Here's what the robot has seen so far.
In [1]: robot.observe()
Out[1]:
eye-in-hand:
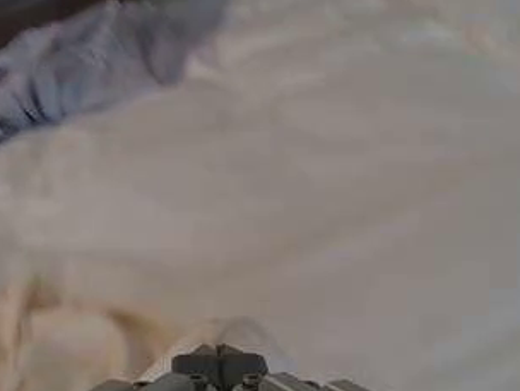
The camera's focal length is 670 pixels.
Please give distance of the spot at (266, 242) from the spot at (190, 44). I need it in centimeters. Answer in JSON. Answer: {"estimate_cm": 74}
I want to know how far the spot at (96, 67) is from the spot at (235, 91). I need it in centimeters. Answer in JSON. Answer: {"estimate_cm": 31}
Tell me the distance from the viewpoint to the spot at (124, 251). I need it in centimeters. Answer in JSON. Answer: {"estimate_cm": 61}
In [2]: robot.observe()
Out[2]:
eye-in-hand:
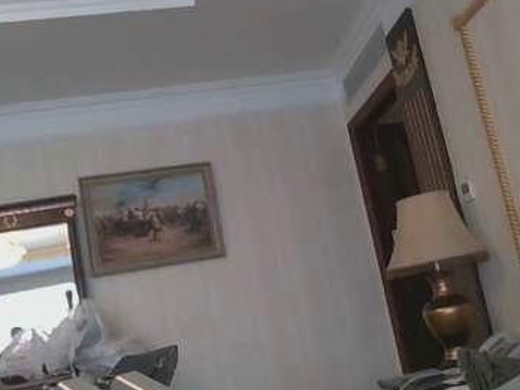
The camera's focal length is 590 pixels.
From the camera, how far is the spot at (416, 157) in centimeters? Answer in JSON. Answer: {"estimate_cm": 296}
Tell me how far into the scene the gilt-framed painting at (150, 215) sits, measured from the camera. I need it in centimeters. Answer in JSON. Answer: {"estimate_cm": 362}
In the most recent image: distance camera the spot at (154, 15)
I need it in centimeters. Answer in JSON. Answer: {"estimate_cm": 297}
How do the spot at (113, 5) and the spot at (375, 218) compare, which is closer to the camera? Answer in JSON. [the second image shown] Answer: {"estimate": "spot at (113, 5)"}
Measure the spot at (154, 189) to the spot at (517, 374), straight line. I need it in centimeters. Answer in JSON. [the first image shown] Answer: {"estimate_cm": 42}
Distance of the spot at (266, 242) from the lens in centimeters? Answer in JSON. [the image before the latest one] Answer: {"estimate_cm": 54}
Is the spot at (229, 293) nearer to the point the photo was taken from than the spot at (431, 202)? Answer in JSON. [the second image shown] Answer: {"estimate": false}
